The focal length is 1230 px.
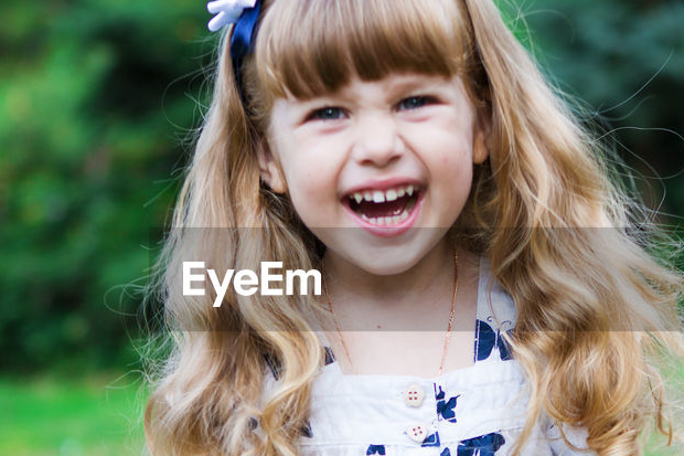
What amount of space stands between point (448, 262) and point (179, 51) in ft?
27.6

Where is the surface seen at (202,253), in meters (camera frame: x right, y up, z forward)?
(-0.19, -0.04, 1.72)

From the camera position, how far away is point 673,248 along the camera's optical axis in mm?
1877

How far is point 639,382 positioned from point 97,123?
8884 millimetres

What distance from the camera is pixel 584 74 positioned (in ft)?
32.8

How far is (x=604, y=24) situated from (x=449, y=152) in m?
8.85

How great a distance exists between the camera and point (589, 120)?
80.6 inches

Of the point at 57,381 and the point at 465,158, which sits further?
the point at 57,381

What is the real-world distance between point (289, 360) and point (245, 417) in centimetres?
9

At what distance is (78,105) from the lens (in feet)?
33.6

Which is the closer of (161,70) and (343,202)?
(343,202)

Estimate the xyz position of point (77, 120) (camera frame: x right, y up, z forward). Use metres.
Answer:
(-2.20, 0.89, 10.32)

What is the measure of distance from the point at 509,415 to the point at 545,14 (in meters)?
8.87

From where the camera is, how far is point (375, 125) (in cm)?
150

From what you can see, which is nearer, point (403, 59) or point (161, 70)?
point (403, 59)

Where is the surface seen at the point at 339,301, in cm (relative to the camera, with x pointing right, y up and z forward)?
(0, -10, 169)

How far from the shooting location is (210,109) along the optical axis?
1768 millimetres

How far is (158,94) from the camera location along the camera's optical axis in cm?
1016

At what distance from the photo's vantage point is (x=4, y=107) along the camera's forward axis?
11.6 m

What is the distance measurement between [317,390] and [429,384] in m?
0.15

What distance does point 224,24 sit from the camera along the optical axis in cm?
169
